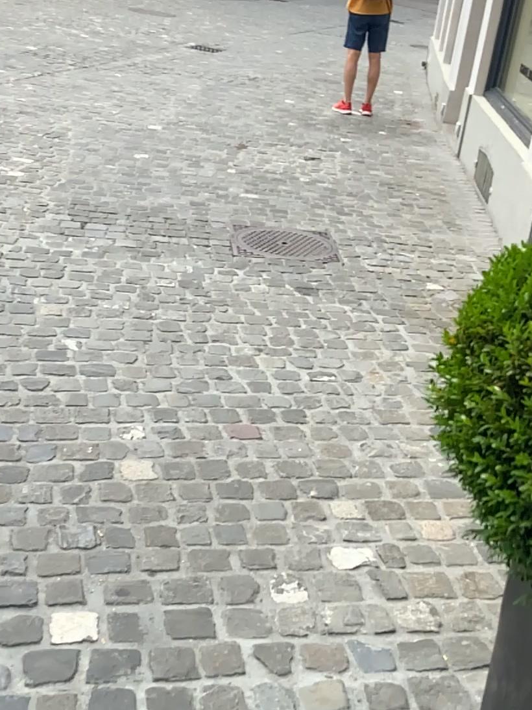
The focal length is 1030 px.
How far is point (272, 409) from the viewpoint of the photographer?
318 cm

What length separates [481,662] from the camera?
6.93ft

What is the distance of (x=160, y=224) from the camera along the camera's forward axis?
493 cm

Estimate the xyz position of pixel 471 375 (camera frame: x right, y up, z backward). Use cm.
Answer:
(27, -3, -133)

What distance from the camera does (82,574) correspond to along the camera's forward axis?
229cm

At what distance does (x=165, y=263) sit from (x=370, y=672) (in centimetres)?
265

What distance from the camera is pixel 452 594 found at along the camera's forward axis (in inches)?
91.1

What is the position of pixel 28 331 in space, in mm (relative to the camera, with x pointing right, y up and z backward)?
(-806, 82, -3552)

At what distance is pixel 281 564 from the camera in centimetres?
240

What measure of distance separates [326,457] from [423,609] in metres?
0.72

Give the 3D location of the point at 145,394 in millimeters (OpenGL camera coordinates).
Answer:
(-367, -121, -3191)

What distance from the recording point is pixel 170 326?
12.3 feet

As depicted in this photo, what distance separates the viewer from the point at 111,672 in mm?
2005

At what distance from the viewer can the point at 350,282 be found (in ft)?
14.8
